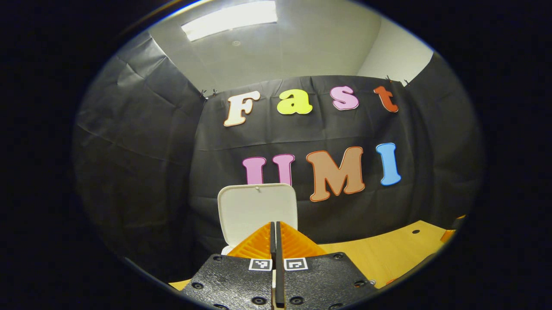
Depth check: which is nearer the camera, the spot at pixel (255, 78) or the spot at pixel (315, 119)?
the spot at pixel (315, 119)
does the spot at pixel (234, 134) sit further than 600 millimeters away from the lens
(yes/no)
yes
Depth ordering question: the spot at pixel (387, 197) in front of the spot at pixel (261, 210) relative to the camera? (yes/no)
no
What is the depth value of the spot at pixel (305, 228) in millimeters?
672 millimeters
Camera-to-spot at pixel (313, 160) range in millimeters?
714 millimeters
